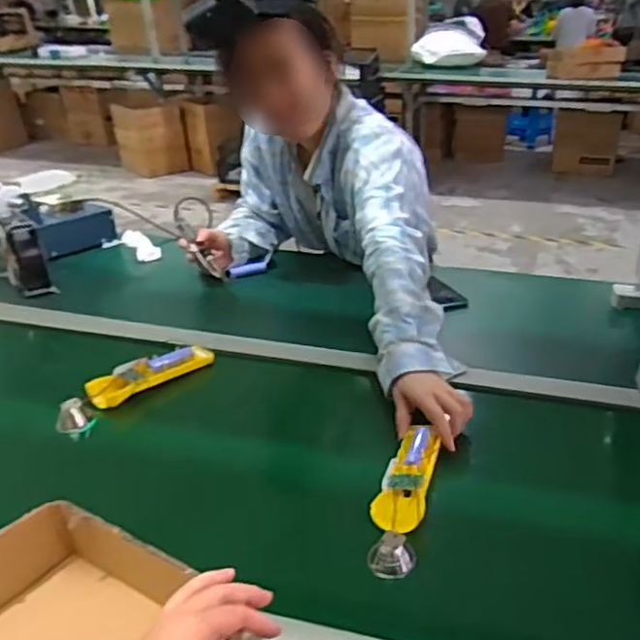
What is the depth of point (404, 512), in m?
0.643
